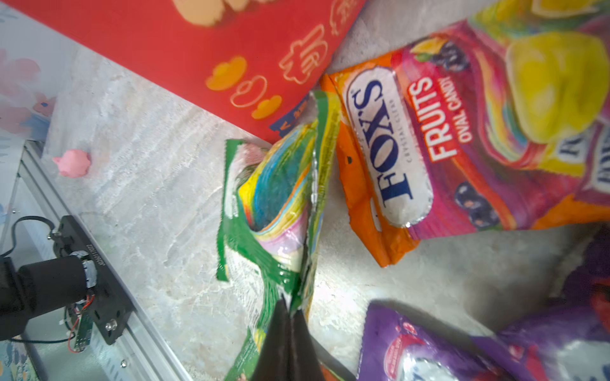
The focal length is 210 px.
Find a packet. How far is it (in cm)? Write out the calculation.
Position in the image: (473, 144)
Edge pixels: (460, 21), (505, 230)
Size in pixels = sqrt((505 - 460)^2 + (230 - 21)^2) = 214 px
Real size ≈ 11.1 cm
Depth = focal length * real size / size in pixels = 210 * 11.1 / 214 = 10.9 cm
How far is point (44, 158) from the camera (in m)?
0.391
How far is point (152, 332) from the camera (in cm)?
26.9
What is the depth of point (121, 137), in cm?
29.3
